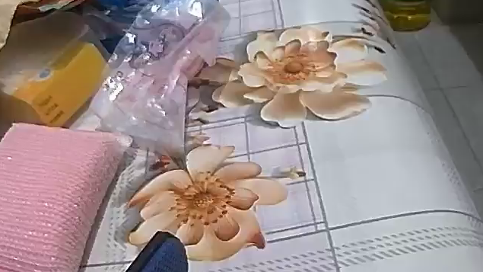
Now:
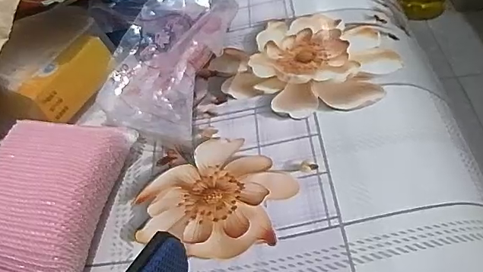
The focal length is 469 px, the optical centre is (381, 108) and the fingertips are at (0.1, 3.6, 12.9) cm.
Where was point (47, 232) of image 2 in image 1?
[44, 233]
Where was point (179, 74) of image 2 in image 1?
[172, 82]
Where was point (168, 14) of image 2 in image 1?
[162, 24]
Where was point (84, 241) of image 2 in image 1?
[80, 242]
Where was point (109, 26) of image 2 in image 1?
[104, 33]
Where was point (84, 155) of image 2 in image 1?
[79, 159]
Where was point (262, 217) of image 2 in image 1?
[251, 221]
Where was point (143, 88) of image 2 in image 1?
[137, 95]
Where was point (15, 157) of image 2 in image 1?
[12, 159]
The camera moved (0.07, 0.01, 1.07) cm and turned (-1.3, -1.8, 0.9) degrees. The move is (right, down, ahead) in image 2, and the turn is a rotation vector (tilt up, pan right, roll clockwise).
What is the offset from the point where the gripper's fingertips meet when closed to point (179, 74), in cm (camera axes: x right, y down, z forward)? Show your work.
Match in image 1: (172, 82)
Lens distortion: too large to triangulate
Depth ≈ 26.7 cm
Right of the camera ≈ -12.3 cm
Down from the camera ≈ -2.1 cm
Offset = (right, down, depth) - fingertips = (-12.3, -2.1, 26.7) - (0.1, 3.6, 12.9) = (-12.4, -5.7, 13.8) cm
Between the fingers? no
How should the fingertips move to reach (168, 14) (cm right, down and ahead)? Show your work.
Match in image 1: (162, 24)
Lens distortion: too large to triangulate
Depth ≈ 28.0 cm
Right of the camera ≈ -13.9 cm
Down from the camera ≈ -6.1 cm
Offset = (right, down, depth) - fingertips = (-13.9, -6.1, 28.0) - (0.1, 3.6, 12.9) = (-14.0, -9.7, 15.1) cm
Between the fingers? no
